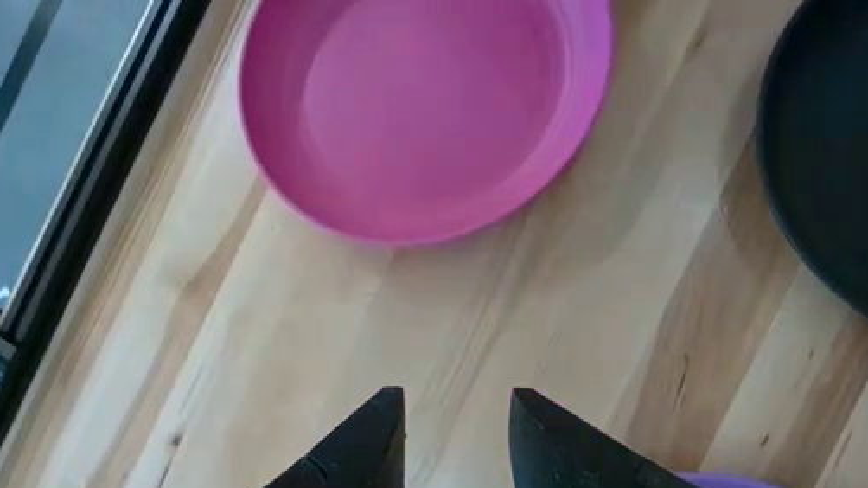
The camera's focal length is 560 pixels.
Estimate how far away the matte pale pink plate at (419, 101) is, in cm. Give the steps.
Actual size ≈ 18.1 cm
Edges: (244, 122), (590, 122)
Size in pixels = 590 - 244 = 346 px
Depth = focal length × actual size / size in pixels = 560 × 18.1 / 346 = 29.3 cm
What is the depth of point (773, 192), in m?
0.237
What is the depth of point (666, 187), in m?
0.273
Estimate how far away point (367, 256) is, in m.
0.307
